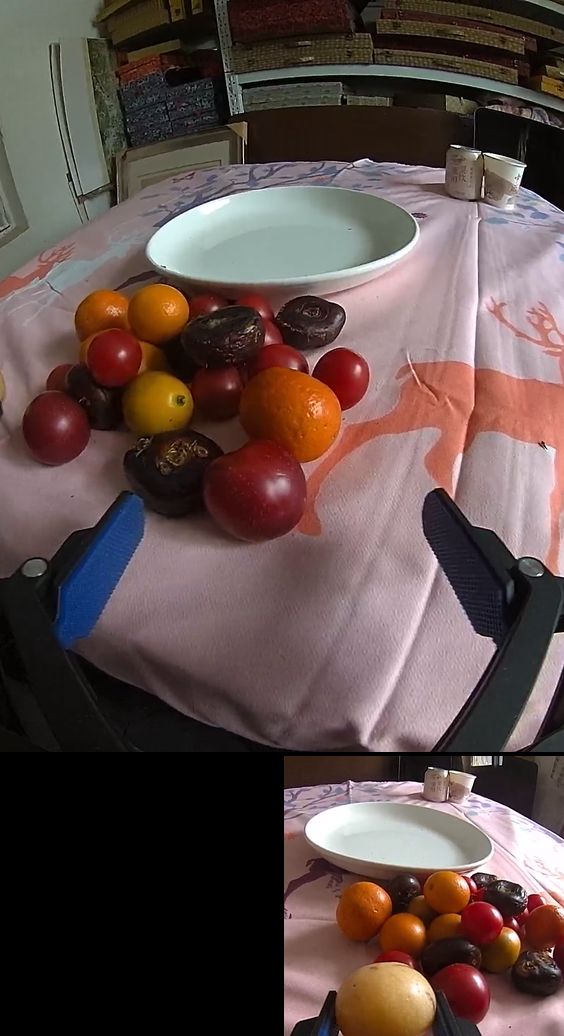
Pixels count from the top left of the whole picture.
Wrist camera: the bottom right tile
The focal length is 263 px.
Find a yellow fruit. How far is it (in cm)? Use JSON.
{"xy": [385, 1006], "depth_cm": 9.5}
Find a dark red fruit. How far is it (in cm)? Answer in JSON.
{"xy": [462, 991], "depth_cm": 14.1}
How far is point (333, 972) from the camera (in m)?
0.189
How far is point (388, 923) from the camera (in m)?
0.193
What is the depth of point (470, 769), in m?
1.219
